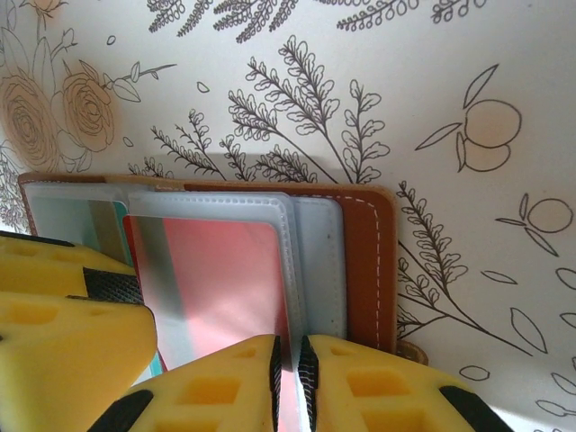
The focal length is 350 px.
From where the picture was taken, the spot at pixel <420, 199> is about 8cm away.
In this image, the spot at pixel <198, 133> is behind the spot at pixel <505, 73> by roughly 4cm.
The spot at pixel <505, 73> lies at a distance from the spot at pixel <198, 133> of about 7cm.
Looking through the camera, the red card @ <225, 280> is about 9cm away.
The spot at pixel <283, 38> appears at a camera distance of 8cm.
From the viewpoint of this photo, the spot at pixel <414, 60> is 7cm away.
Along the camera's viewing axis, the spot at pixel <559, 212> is 6cm out.
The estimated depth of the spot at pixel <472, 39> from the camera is 6cm.
